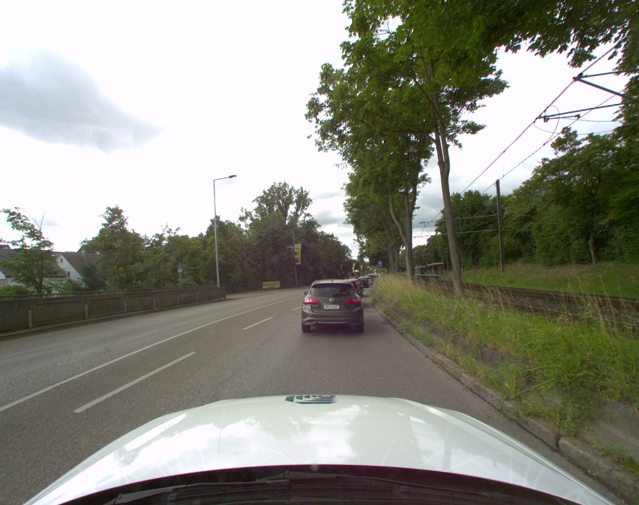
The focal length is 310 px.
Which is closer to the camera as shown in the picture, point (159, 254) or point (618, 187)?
point (618, 187)

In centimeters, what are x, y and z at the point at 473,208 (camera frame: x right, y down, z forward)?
(2436, -678, 5076)

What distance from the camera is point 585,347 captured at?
334 cm

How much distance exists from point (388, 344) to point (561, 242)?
85.3 ft

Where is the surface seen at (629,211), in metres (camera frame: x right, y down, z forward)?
(18.34, -2.29, 19.37)

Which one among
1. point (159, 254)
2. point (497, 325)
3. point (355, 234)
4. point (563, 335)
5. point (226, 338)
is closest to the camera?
point (563, 335)

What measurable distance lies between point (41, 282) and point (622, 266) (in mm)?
34978

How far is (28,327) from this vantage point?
8908mm

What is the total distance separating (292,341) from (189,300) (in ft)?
44.1

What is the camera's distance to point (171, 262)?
32.9 m

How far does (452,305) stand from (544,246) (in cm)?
2731

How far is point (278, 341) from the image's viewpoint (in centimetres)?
731

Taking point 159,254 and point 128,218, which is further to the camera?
point 159,254

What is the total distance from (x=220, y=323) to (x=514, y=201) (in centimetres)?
4185

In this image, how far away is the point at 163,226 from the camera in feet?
114

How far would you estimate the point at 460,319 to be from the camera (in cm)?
617

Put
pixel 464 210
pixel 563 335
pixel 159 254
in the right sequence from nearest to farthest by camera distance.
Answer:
pixel 563 335
pixel 159 254
pixel 464 210

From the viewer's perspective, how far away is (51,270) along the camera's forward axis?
17890mm

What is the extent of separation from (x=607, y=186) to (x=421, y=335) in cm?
2219

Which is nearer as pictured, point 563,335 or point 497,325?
point 563,335

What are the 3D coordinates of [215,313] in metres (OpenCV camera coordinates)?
(-4.92, 2.84, 13.99)

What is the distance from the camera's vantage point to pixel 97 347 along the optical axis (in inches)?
262

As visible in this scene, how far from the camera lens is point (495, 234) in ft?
153
